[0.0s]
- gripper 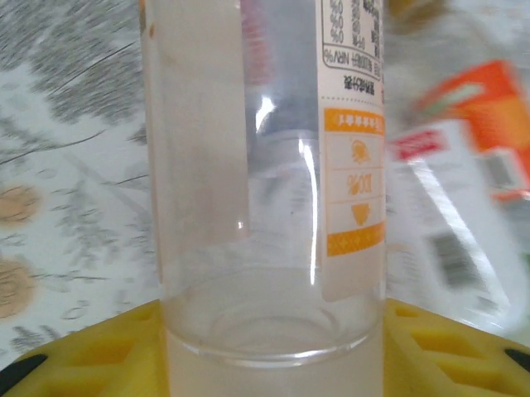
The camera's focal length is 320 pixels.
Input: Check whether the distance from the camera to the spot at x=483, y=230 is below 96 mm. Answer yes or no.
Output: No.
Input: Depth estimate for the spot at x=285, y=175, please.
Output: 74 mm.
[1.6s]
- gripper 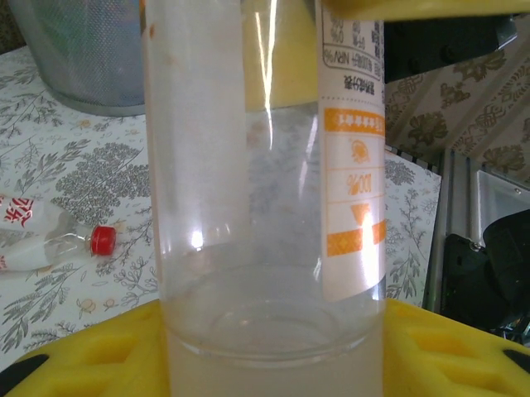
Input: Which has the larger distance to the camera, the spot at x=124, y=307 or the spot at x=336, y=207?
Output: The spot at x=124, y=307.
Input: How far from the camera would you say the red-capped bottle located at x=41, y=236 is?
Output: 298 mm.
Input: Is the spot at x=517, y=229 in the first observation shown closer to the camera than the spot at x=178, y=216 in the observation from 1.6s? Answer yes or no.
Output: No.
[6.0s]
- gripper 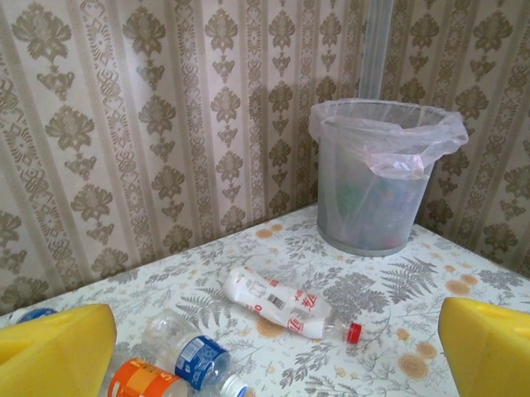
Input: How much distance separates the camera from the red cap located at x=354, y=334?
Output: 487 mm.
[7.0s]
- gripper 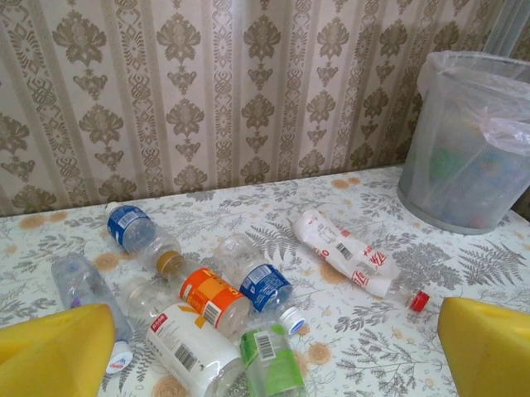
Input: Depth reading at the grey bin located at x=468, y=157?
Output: 537 mm.
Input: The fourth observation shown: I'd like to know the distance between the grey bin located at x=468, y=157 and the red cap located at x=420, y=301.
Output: 257 mm.
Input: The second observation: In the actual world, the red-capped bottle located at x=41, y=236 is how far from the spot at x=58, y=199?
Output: 79 mm.
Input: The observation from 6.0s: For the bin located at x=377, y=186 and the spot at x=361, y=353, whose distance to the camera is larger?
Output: The bin located at x=377, y=186.
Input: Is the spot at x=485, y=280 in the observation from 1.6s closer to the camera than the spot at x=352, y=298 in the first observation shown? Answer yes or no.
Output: No.
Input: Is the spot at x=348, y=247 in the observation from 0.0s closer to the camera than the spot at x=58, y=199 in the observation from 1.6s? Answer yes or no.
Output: Yes.
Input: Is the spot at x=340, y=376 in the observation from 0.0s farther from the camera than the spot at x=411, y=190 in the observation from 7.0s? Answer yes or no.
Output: No.
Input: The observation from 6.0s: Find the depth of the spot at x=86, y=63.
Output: 489 mm.
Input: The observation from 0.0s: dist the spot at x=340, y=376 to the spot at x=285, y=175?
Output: 48 mm.
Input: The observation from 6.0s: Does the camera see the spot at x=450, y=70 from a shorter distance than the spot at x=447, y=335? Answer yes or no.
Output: No.
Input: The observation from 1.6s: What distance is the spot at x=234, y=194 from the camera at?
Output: 77 mm.
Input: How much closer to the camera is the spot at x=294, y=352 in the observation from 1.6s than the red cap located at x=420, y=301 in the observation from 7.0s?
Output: 393 mm.
